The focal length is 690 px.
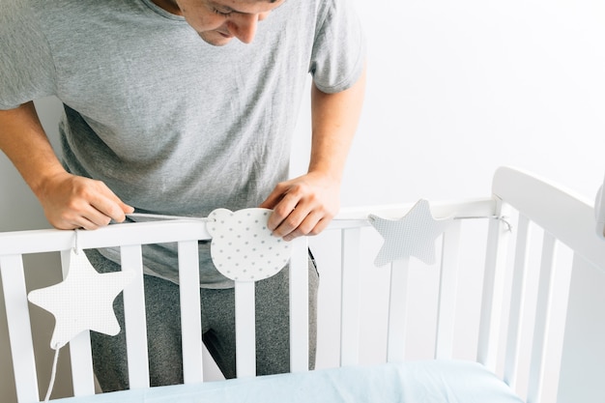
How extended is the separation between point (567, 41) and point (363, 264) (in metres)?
0.52

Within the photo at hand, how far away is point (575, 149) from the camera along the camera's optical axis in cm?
121

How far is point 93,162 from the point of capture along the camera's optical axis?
92 cm

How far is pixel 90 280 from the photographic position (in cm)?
81

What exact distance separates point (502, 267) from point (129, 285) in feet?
1.69

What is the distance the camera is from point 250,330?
920 millimetres

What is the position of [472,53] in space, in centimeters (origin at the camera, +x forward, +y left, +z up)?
(114, -28, 25)

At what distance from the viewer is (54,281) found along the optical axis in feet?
3.85

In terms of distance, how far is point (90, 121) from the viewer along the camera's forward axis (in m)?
0.86

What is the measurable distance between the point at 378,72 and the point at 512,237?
435 millimetres

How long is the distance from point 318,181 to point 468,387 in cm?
35

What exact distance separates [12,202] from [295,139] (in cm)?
46

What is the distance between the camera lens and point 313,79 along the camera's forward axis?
960 mm

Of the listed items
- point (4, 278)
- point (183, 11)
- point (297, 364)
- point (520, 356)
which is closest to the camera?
point (183, 11)

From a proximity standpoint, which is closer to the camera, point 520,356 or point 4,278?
point 4,278

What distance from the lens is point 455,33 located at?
113cm

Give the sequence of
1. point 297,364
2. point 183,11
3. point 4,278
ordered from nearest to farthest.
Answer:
1. point 183,11
2. point 4,278
3. point 297,364

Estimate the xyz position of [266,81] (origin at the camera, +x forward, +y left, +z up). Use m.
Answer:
(0.88, 0.05, 0.15)

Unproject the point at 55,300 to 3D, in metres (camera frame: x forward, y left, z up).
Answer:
(0.81, 0.29, -0.12)

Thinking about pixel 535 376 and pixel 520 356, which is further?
pixel 520 356

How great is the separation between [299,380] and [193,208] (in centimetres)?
27

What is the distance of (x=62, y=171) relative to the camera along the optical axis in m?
0.82

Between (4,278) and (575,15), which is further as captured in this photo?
(575,15)
